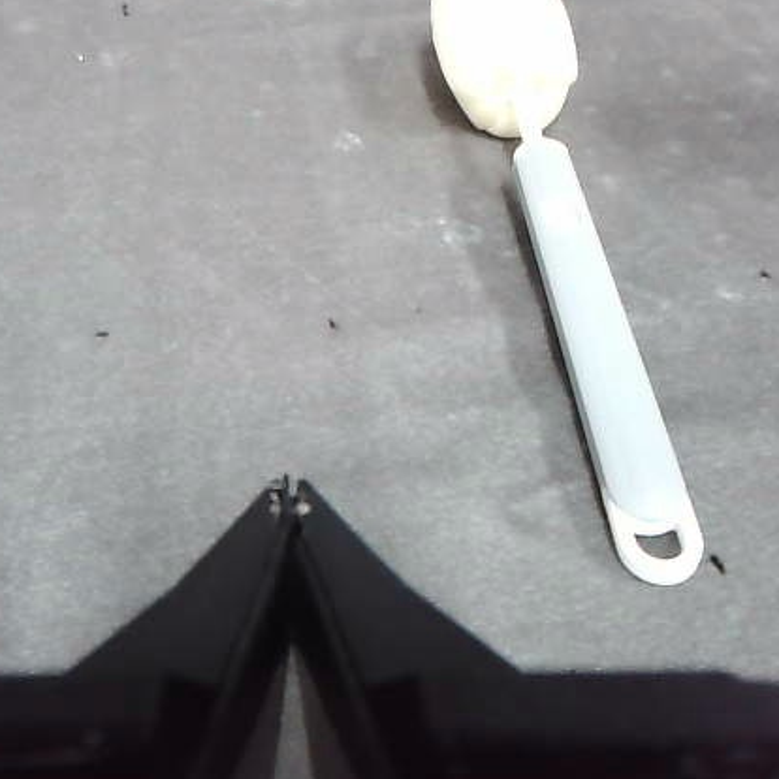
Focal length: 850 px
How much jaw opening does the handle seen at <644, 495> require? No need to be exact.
2 centimetres
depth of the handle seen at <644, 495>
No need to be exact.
21 centimetres
